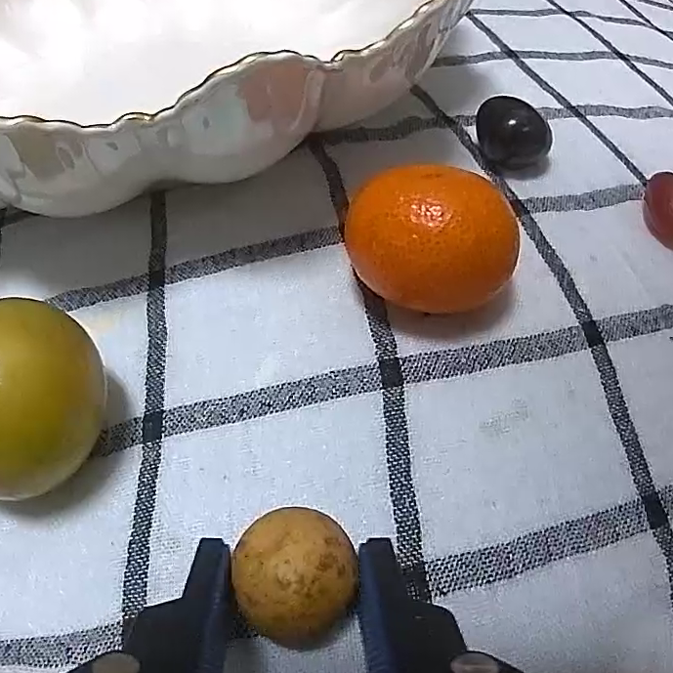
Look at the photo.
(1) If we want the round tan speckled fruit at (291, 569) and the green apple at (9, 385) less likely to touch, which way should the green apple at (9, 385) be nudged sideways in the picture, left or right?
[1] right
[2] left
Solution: 2
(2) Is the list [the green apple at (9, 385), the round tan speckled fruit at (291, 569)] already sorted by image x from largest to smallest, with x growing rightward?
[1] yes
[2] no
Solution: 2
